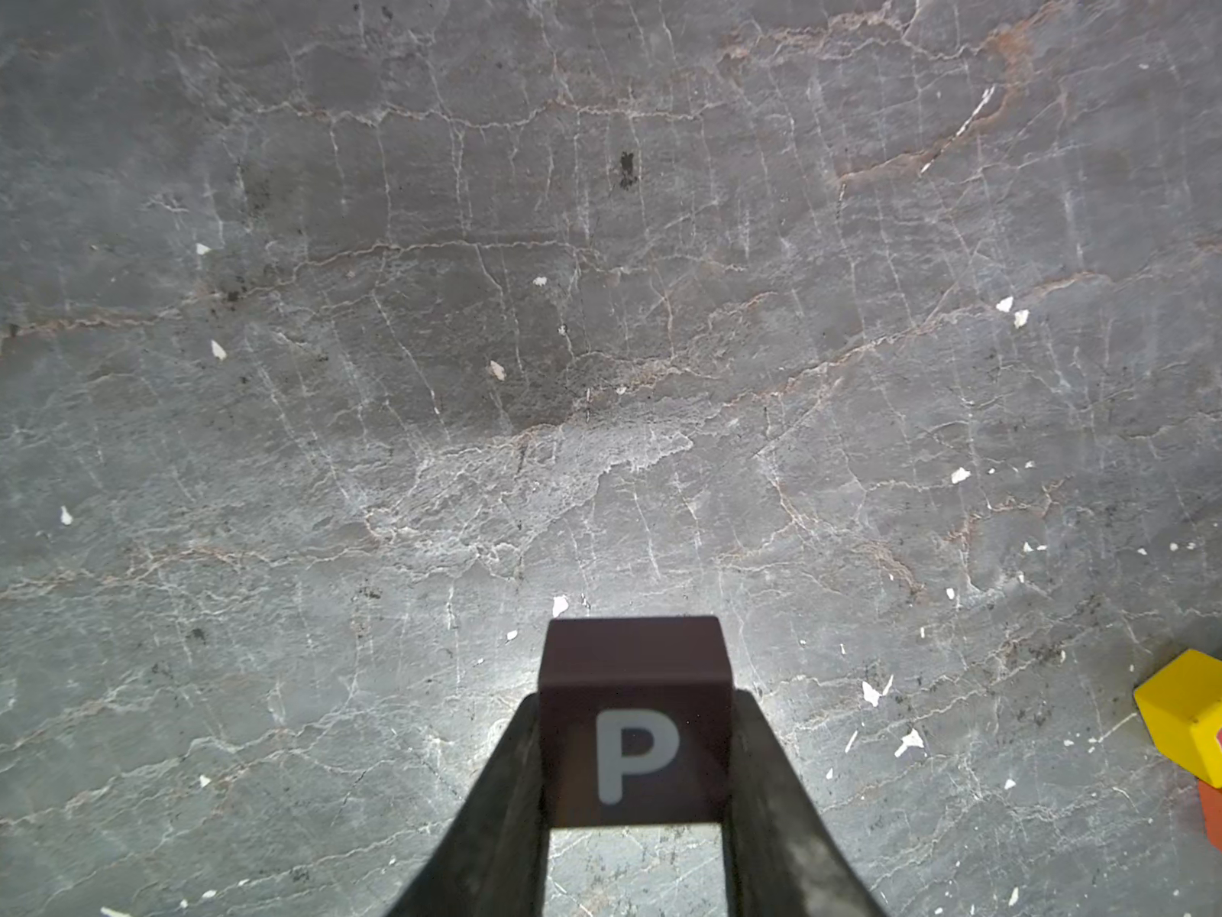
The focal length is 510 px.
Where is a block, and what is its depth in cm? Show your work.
Pixel: (632, 676)
Opposite edges: (539, 723), (730, 718)
Apparent size = sqrt((730 - 539)^2 + (723 - 718)^2) = 191 px
Physical size: about 2.9 cm
Distance from the camera = focal length * physical size / apparent size = 510 * 2.9 / 191 = 7.7 cm
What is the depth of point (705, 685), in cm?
7.7
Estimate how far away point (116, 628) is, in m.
0.140
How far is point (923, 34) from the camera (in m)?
0.152
